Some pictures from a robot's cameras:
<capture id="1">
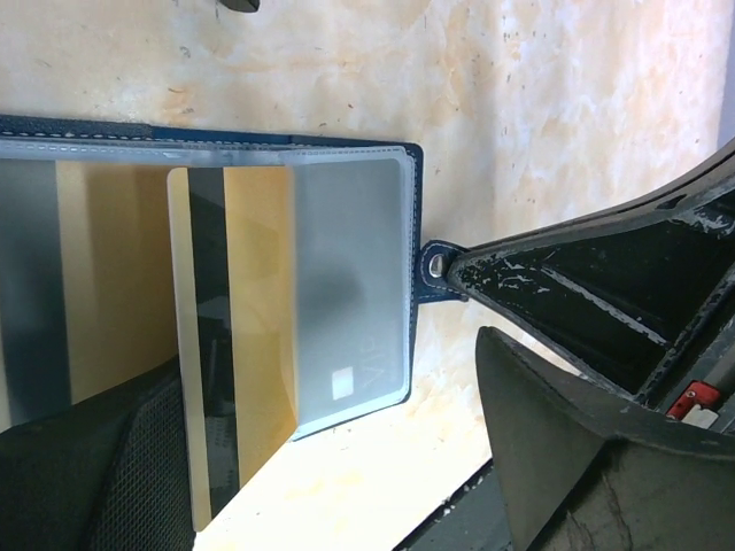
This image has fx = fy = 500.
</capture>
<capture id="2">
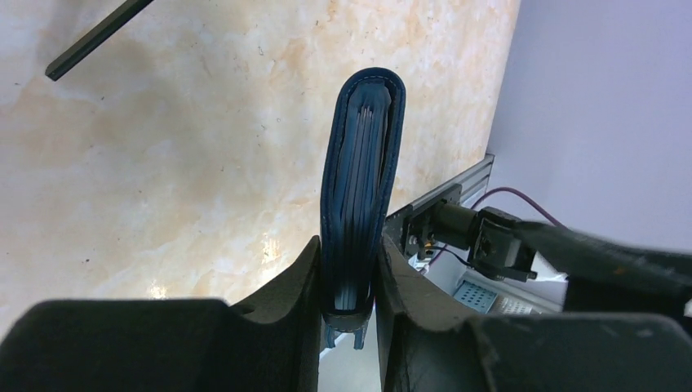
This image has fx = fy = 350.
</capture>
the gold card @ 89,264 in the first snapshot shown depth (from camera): 4.4 in
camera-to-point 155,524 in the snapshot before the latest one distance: 3.7 in
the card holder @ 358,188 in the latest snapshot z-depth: 4.6 in
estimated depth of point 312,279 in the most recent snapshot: 3.9 in
